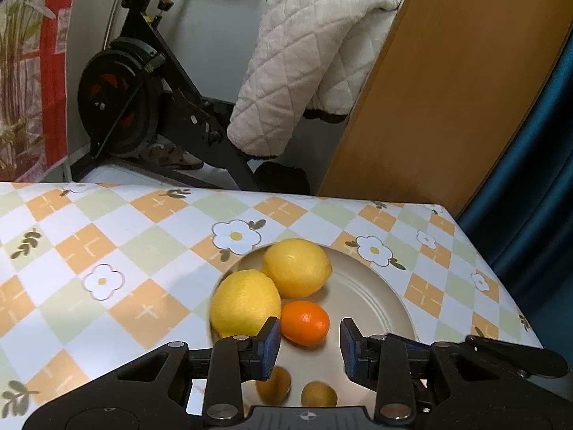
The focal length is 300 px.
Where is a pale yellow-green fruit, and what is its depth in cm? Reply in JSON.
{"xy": [246, 298], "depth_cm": 21.1}
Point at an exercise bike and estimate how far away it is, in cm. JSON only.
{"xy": [126, 104], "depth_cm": 82.0}
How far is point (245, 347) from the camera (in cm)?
11.2
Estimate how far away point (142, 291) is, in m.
0.24
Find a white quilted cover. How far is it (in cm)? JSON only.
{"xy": [321, 38], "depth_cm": 51.0}
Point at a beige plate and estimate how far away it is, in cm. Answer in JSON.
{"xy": [356, 293], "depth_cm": 31.6}
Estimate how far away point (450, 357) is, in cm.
8.8
